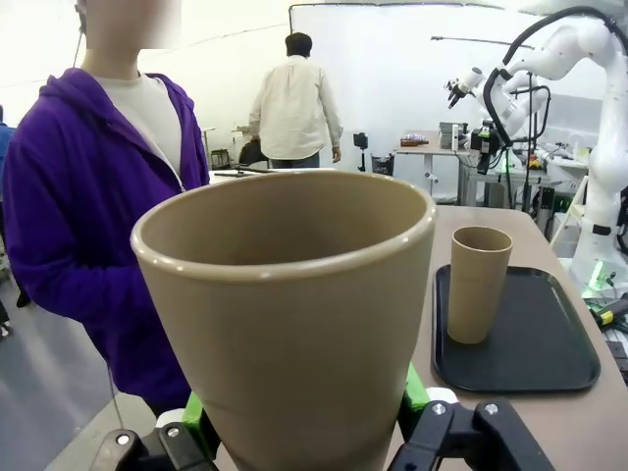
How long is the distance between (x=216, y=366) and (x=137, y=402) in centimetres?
171.6

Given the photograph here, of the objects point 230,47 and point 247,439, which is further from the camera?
point 230,47

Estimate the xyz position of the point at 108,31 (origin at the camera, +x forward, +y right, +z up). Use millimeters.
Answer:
(432, -317, 336)

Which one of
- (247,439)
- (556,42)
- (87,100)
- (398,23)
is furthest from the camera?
(398,23)

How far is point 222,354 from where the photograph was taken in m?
0.07

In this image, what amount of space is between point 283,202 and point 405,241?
6.3cm

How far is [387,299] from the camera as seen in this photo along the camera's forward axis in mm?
65

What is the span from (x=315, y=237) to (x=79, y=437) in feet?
5.69

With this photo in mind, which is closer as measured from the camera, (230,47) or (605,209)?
(605,209)

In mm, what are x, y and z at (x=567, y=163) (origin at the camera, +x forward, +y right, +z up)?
(1802, 1653, 506)

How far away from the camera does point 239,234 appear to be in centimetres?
11.7

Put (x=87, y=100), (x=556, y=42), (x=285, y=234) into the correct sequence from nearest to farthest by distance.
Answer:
(x=285, y=234), (x=87, y=100), (x=556, y=42)

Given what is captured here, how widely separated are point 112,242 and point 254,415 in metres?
0.54

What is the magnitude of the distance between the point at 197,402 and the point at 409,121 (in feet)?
10.93

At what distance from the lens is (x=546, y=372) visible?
37.5 cm

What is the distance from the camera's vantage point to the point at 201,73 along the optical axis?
3696mm

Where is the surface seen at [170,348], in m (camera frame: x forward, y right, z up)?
(0.599, -0.251, -0.194)

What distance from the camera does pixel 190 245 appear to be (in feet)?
0.34

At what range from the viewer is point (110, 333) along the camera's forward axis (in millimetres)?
555

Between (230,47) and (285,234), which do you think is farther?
(230,47)

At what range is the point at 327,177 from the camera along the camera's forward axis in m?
0.12

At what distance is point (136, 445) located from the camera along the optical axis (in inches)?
3.10

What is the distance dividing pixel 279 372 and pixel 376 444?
50 mm
